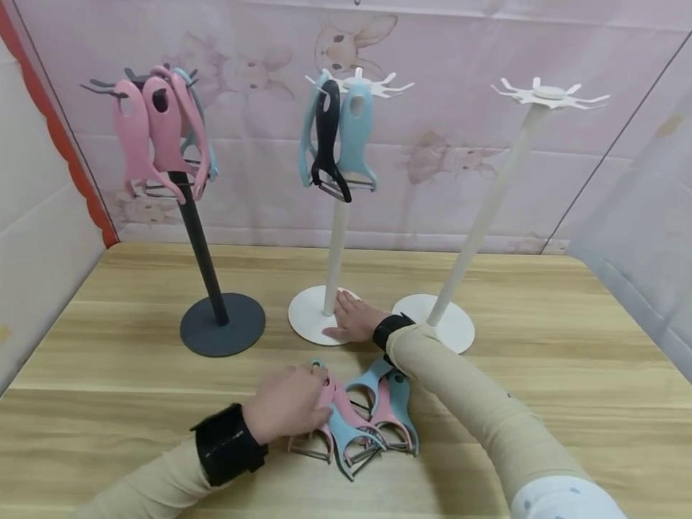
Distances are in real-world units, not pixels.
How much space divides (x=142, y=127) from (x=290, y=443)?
0.42 metres

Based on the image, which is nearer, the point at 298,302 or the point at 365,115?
the point at 365,115

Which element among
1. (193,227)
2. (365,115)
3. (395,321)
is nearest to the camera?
(365,115)

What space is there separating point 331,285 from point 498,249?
43.5 centimetres

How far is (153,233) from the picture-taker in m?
0.68

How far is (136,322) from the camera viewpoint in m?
0.54

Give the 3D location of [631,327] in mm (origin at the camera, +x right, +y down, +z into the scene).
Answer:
(489, 129, 648)

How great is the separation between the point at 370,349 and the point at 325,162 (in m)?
0.34

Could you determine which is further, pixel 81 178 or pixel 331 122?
pixel 81 178

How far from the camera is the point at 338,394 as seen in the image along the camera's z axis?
1.558 ft

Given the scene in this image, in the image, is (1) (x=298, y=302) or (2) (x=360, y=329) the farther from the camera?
(1) (x=298, y=302)

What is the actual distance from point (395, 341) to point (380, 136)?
388mm

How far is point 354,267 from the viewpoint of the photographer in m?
0.71

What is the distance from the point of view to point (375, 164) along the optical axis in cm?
64.6

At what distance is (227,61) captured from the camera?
0.50 metres

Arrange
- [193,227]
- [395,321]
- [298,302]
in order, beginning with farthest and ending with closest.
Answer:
[298,302] > [395,321] > [193,227]

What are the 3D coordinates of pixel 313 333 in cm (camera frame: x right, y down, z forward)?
(-5.3, 13.4, 56.2)

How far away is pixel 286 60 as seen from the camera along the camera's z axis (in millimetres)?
503

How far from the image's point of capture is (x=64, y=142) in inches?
20.76

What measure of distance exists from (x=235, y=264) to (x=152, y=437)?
1.174 feet

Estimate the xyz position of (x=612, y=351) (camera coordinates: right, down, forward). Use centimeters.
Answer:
(42.6, 16.4, 60.3)

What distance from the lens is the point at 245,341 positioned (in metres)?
0.54

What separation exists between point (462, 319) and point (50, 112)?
0.76 m
